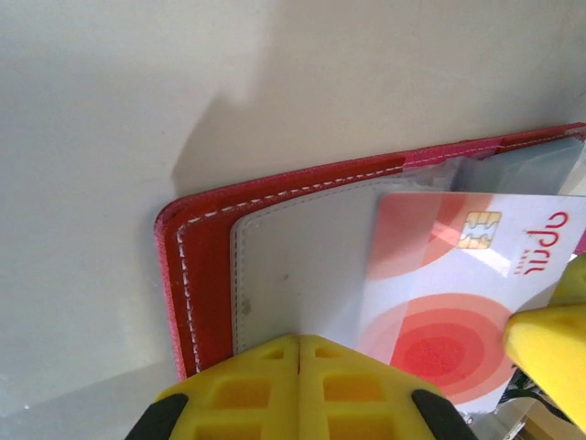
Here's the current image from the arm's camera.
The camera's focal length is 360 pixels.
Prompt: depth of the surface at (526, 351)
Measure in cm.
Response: 10.4

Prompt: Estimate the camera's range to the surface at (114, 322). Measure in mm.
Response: 65

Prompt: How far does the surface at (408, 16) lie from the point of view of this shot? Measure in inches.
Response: 2.7

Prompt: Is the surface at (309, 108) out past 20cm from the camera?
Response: No.

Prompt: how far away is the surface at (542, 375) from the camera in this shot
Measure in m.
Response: 0.101

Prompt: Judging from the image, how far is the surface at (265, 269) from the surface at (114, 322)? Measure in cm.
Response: 3.0

